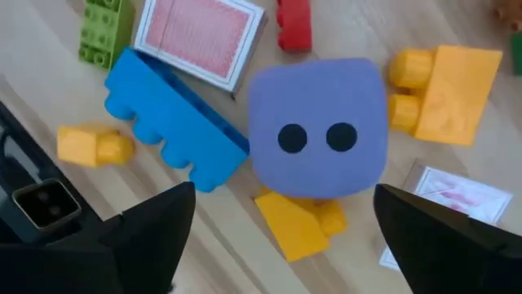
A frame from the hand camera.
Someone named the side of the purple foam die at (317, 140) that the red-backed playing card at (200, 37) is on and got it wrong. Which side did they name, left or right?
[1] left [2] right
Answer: 2
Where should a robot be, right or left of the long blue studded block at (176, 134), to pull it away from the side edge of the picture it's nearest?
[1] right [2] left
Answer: 1
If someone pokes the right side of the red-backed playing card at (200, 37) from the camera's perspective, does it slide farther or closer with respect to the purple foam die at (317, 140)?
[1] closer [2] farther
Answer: 2
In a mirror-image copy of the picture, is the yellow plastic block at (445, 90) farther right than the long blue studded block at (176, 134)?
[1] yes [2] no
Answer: 2
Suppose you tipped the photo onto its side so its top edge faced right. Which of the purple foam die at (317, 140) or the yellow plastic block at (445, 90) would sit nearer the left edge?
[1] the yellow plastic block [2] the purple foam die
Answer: 2
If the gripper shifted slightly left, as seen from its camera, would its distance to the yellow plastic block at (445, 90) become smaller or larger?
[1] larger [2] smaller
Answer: 1
